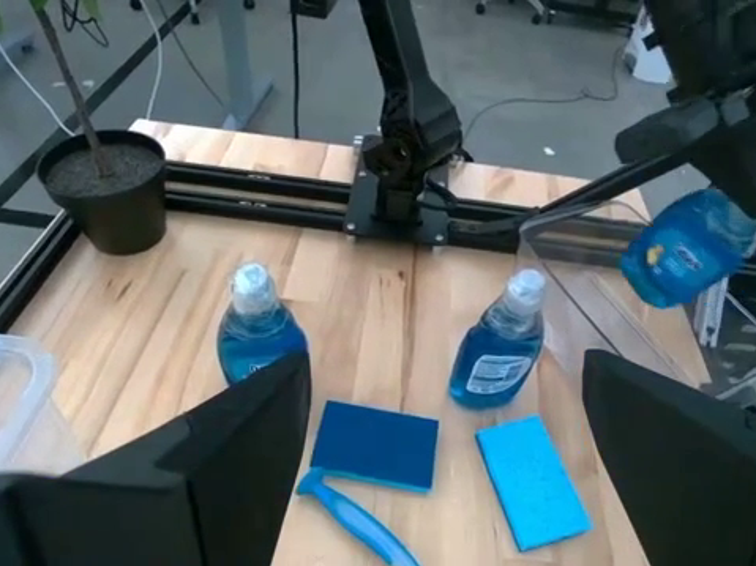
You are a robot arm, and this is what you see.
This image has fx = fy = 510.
**Question:** After going 20 centimetres forward, am I still short of the soap bottle @ <693, 246>?
A. Yes
B. No
**Answer:** A. Yes

**Question:** Estimate the distance from the fingertips to the light blue sponge @ <543, 506>.
A. 36.7 centimetres
B. 21.7 centimetres
**Answer:** A. 36.7 centimetres

**Question:** sideways move needed to align with the dark blue rectangular sponge @ <374, 448>?
A. left 3.7 centimetres
B. right 3.7 centimetres
**Answer:** A. left 3.7 centimetres

**Question:** In gripper-forward terms, how far away is the dark blue rectangular sponge @ <374, 448> from the tips?
A. 27.1 centimetres
B. 14.8 centimetres
**Answer:** A. 27.1 centimetres

**Question:** Looking at the image, is the soap bottle @ <693, 246> situated on the gripper's left or right?
A. right
B. left
**Answer:** A. right

